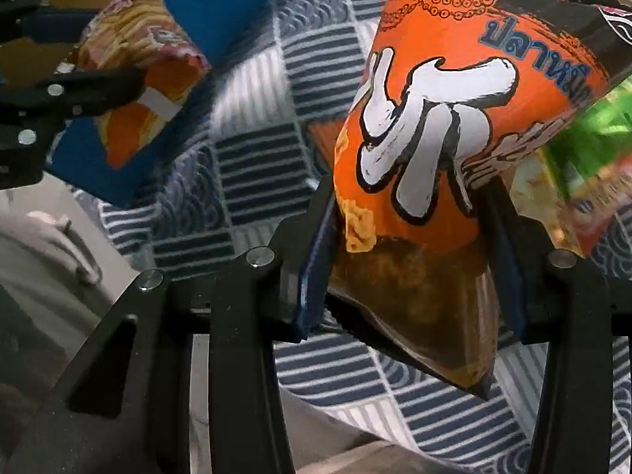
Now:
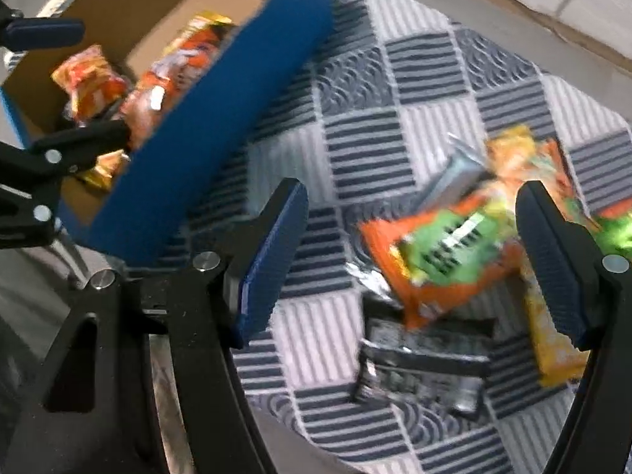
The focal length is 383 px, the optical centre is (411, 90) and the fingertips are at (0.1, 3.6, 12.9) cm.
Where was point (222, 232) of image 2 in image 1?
[188, 162]
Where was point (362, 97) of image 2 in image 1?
[319, 17]
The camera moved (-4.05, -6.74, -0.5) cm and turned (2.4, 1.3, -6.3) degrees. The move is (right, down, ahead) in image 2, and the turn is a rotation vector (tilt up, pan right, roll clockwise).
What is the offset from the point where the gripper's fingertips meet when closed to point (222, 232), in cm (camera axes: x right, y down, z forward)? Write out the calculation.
Same point in image 1: (188, 162)
Lens distortion: too large to triangulate
Depth by eye ~ 27.1 cm
Right of the camera ~ -15.6 cm
Down from the camera ~ 11.6 cm
From the fingertips = (right, down, depth) - fingertips = (-15.6, 11.6, 27.1) - (0.1, 3.6, 12.9) = (-15.7, 8.0, 14.2) cm
Between the fingers? no
